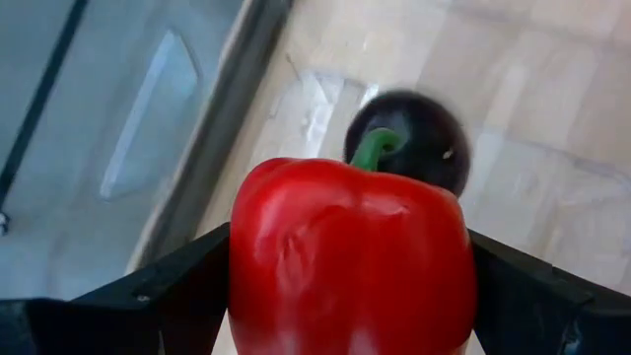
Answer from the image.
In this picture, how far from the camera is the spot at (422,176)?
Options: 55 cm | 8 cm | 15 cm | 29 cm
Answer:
15 cm
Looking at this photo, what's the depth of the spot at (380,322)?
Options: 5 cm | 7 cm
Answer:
7 cm
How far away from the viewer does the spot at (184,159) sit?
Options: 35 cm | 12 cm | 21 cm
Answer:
21 cm
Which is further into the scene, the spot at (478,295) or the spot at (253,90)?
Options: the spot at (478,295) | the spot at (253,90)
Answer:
the spot at (253,90)
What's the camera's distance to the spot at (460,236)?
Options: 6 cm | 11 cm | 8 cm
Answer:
8 cm
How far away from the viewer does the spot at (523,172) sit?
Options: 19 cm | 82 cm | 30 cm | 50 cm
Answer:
19 cm
